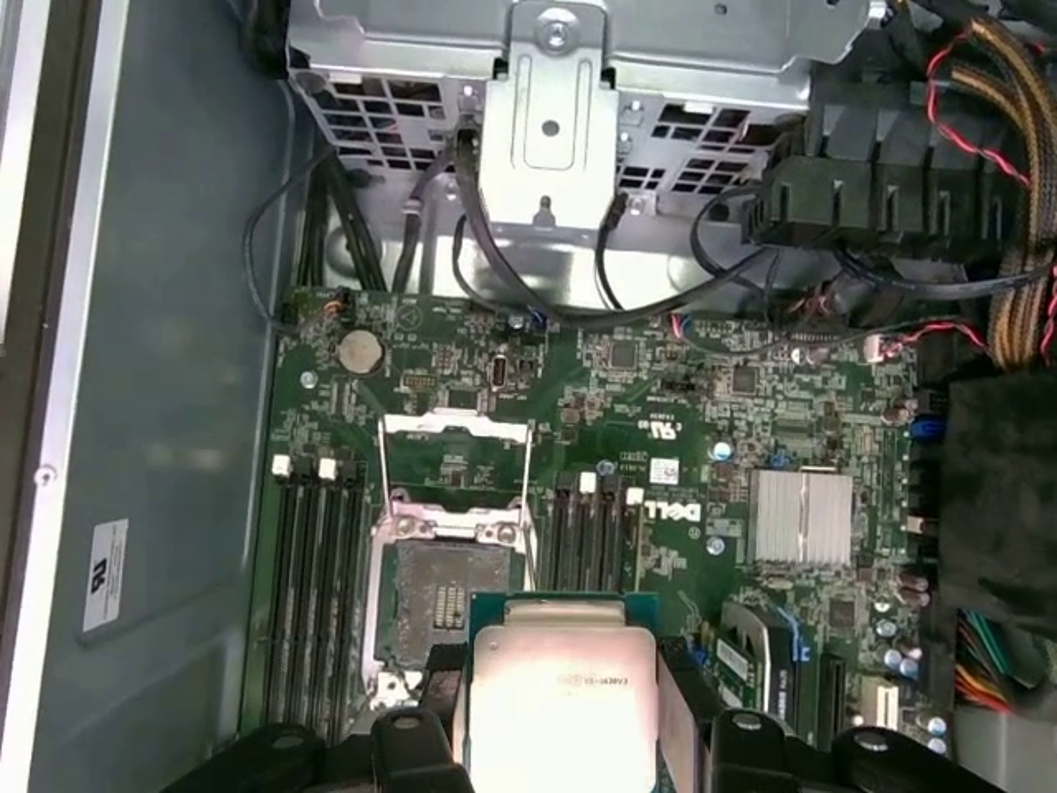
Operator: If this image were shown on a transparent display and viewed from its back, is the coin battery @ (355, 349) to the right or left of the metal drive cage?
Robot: right
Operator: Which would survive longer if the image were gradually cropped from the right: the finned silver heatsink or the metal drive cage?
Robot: the metal drive cage
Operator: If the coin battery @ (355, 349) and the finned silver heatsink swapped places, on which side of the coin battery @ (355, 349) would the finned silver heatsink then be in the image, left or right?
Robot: left
